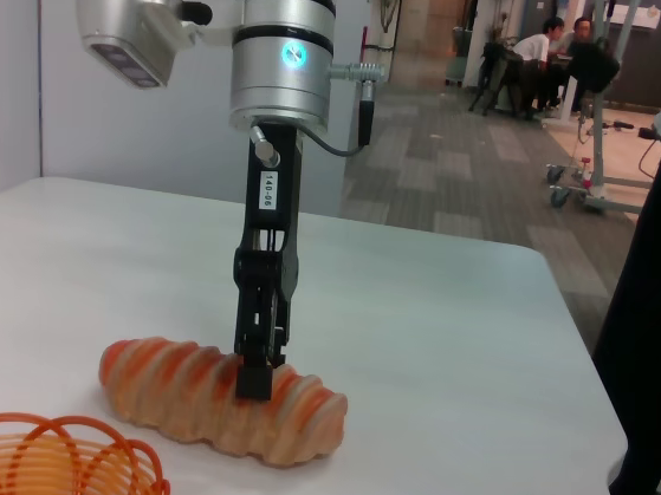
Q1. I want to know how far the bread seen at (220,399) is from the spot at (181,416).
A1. 2.4 cm

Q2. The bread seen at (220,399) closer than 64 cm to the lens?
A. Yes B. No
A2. A

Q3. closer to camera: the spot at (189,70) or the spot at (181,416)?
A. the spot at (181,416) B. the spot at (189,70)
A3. A

